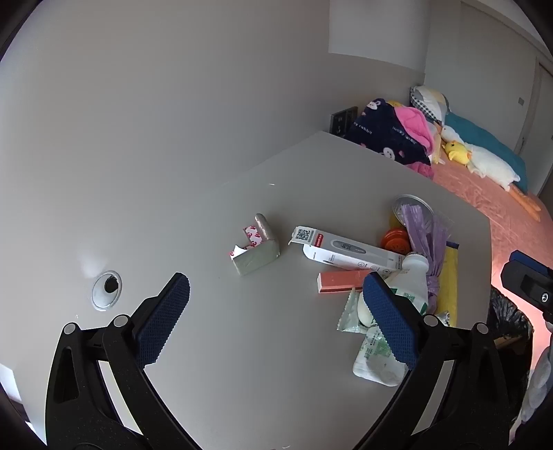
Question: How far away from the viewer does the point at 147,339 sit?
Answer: 61 millimetres

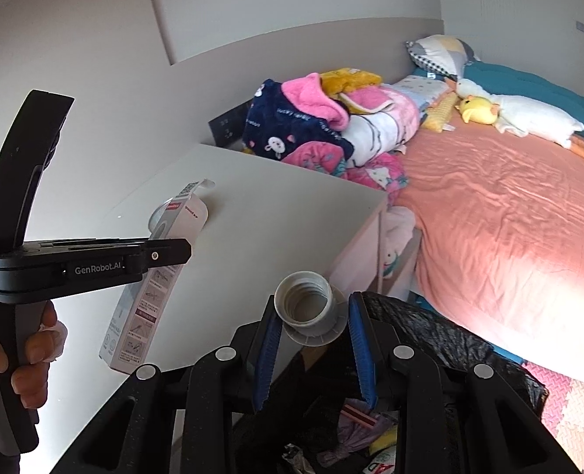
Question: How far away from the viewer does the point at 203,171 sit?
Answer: 509 millimetres

